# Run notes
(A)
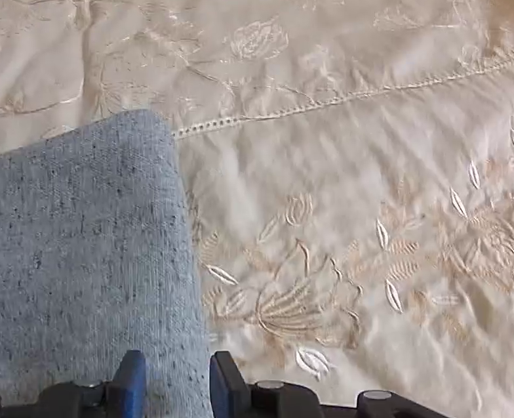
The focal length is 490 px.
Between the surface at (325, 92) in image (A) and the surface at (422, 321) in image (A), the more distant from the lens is the surface at (325, 92) in image (A).
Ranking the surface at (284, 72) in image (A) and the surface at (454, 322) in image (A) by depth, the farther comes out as the surface at (284, 72) in image (A).
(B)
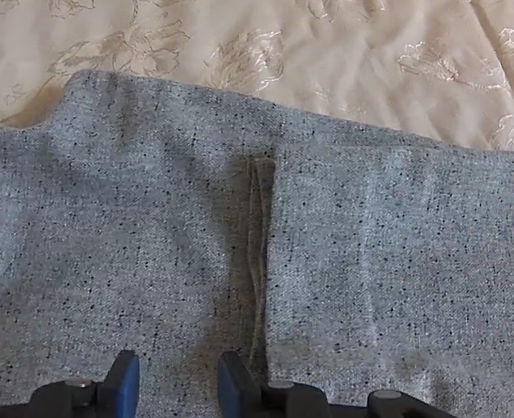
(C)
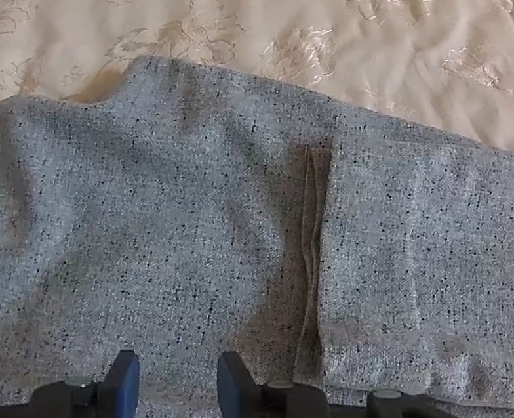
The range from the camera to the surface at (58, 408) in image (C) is 3.0 in.
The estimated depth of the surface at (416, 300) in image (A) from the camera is 9.3 in.
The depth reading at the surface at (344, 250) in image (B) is 9.3 in.
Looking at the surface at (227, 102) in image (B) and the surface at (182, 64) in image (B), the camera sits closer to the surface at (227, 102) in image (B).
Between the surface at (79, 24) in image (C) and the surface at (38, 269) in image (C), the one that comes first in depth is the surface at (38, 269) in image (C).
